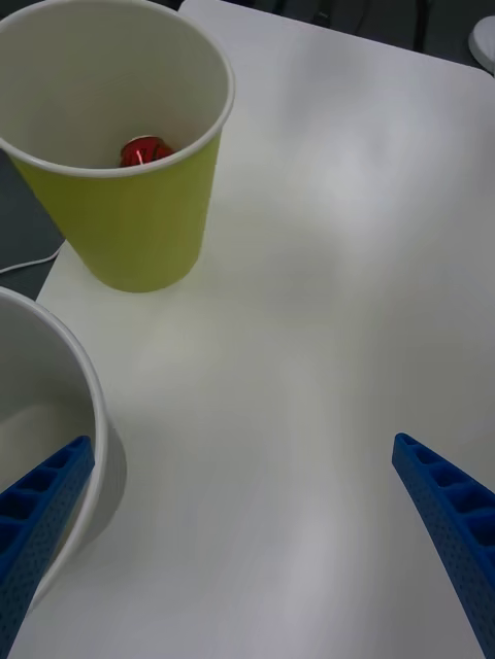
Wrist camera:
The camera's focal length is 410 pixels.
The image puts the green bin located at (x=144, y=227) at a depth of 14.5 inches.
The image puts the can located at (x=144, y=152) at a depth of 17.8 inches.
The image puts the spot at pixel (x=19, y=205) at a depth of 56.3 inches.
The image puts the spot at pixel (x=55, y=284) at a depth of 19.7 inches.
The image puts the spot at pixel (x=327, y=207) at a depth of 23.6 inches.
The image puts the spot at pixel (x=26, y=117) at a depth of 15.2 inches.
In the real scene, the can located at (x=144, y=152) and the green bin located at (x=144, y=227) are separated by 5.4 inches, point to point.
